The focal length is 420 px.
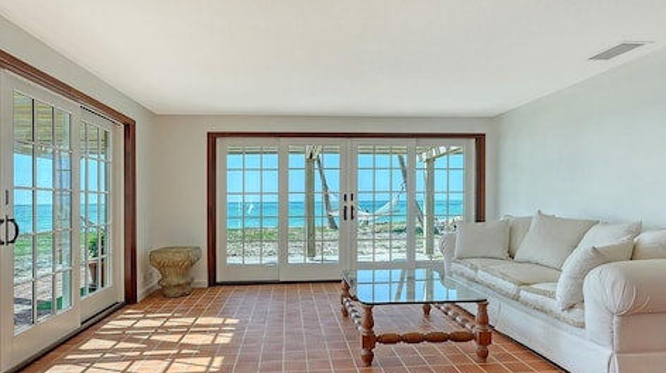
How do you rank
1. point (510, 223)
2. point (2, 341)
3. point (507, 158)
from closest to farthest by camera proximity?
point (2, 341)
point (510, 223)
point (507, 158)

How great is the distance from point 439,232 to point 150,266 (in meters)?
3.74

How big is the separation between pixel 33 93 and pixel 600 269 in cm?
375

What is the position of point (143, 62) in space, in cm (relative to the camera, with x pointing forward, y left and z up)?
(332, 150, 97)

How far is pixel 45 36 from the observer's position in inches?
109

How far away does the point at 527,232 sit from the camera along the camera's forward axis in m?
4.31

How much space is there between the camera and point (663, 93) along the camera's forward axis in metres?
3.27

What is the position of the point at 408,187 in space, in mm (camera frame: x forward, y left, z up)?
(5728, -1004, -17)

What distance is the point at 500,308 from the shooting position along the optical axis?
3474 millimetres

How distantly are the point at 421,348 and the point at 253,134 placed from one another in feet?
11.1

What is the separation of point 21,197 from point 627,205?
4.58 meters

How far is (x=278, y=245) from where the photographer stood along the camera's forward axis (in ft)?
18.0

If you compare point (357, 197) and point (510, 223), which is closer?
point (510, 223)

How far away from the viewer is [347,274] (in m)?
3.81

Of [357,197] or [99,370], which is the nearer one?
[99,370]

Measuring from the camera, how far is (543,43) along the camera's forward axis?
3070 mm

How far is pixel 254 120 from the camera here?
17.7 feet

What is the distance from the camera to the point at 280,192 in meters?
5.50

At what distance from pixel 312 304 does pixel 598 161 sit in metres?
3.01

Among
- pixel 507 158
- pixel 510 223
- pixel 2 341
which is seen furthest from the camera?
pixel 507 158

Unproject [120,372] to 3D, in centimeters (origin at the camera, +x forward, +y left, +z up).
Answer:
(260, 136, -119)

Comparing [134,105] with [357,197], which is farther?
[357,197]

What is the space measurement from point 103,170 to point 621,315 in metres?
4.32
